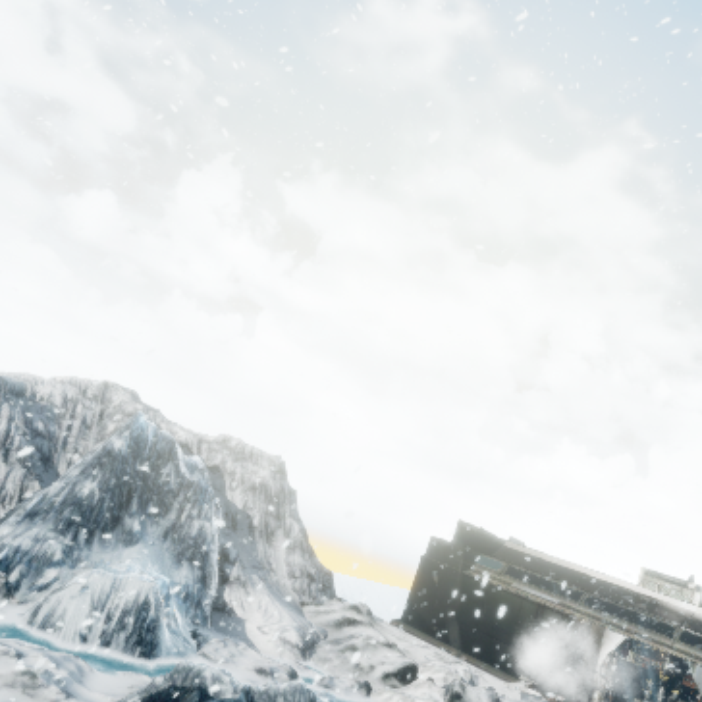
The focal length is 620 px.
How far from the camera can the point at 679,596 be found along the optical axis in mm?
25727

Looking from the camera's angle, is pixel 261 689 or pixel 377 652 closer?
pixel 261 689

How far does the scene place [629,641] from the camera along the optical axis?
28.0 m

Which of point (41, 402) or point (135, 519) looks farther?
point (41, 402)

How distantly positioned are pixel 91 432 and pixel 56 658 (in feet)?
41.1

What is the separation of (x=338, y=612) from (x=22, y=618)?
1208 centimetres

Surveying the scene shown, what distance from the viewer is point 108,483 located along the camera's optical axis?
71.1 ft

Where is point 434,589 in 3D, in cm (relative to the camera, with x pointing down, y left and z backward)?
(1015, -386, -2717)

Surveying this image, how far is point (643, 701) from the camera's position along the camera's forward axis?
27600mm

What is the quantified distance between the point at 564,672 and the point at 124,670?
50.3ft

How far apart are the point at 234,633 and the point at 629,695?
19.2m

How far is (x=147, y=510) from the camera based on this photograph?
22.4m

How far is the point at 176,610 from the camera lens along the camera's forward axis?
19227mm

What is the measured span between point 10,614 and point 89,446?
9.25 metres

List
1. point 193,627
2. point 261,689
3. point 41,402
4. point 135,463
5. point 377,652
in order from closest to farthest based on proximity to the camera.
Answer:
point 261,689 → point 193,627 → point 377,652 → point 135,463 → point 41,402

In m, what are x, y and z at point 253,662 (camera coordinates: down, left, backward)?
(8.42, 2.41, -18.29)

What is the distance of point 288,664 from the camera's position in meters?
19.7

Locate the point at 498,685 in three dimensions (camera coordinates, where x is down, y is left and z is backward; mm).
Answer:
(11752, -5416, -22281)

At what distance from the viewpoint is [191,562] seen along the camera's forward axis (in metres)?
21.5

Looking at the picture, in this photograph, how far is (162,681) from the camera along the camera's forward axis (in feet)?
42.3

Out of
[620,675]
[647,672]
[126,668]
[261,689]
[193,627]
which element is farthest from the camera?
[620,675]

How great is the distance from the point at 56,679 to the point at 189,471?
12.6 metres

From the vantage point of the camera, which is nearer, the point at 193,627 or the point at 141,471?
the point at 193,627
